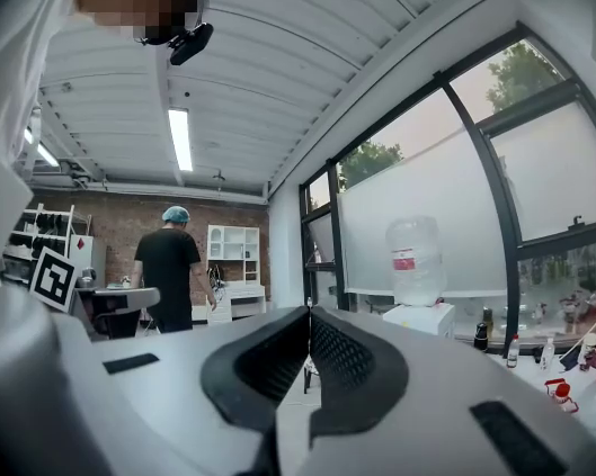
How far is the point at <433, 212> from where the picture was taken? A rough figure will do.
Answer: 107 cm
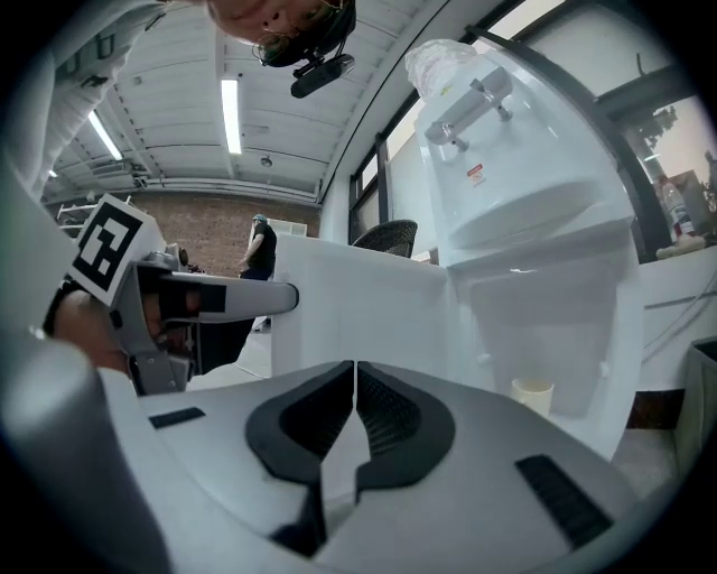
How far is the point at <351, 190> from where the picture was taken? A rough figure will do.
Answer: 262 cm
